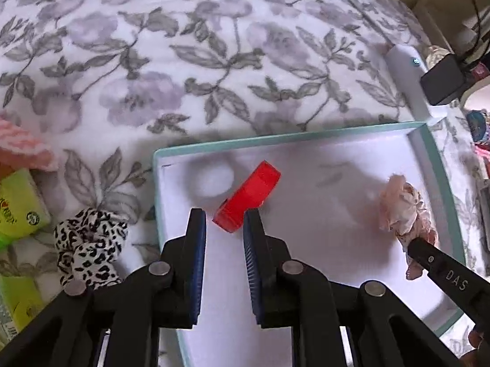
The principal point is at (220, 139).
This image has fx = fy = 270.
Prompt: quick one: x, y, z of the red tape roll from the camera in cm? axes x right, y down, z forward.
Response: (1.9, 3.1, 18.3)

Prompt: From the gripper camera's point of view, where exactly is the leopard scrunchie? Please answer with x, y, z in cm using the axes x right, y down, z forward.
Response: (-8.7, 6.3, 15.7)

